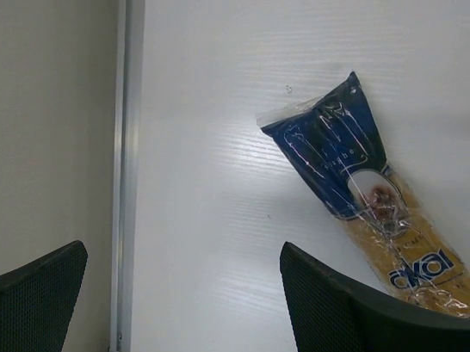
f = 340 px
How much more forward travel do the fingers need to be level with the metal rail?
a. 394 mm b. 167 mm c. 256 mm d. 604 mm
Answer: b
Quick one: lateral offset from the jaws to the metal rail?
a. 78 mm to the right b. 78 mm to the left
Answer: b
